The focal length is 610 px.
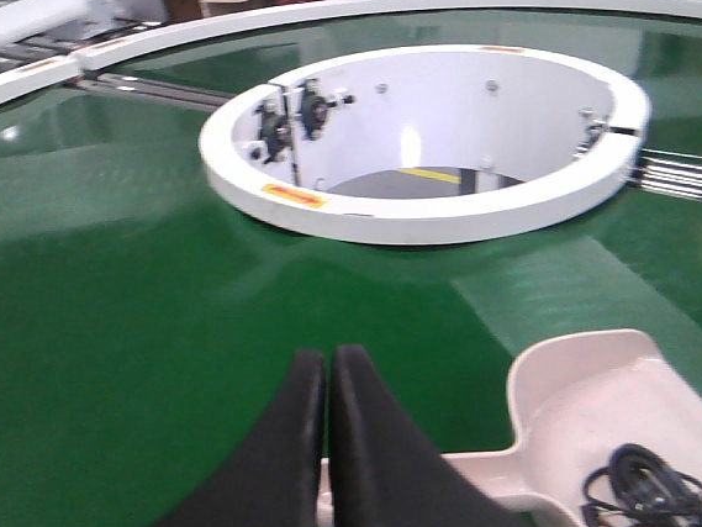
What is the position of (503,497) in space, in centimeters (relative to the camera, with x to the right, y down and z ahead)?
(7.4, 11.4, 30.8)

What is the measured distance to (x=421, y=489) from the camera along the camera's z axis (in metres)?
0.073

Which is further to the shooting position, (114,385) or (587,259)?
(587,259)

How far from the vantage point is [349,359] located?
0.120 m

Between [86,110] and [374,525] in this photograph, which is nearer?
[374,525]

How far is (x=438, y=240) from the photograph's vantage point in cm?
60.4

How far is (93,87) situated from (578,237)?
965 mm

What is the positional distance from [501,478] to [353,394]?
0.831 ft

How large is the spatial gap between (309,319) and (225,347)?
76mm

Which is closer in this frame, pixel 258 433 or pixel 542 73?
pixel 258 433

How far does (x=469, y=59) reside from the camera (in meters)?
1.078

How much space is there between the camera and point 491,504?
0.228ft

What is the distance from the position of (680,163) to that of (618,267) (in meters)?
0.269

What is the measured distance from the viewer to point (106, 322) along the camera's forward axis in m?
0.546

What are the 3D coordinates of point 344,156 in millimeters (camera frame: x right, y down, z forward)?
(-12, -201, 1136)

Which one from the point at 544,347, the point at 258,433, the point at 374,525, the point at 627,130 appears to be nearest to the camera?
the point at 374,525

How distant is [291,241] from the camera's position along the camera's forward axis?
2.091 ft

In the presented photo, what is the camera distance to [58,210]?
73.3 cm

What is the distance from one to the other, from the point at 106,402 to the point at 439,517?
0.450m

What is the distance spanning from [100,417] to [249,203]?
0.292m

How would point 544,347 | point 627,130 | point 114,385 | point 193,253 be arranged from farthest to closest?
point 627,130, point 193,253, point 114,385, point 544,347

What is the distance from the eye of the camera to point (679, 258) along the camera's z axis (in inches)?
22.75

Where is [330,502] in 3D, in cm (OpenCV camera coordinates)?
(-1.2, 13.7, 35.8)
